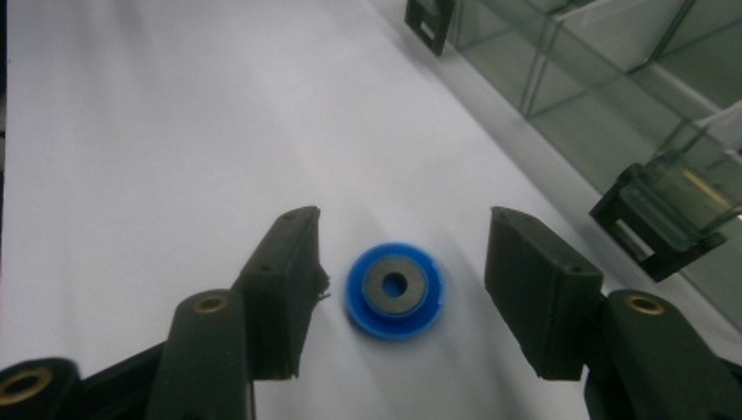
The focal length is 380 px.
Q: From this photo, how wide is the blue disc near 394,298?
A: about 28 mm
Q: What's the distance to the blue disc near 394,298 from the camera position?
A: about 107 mm
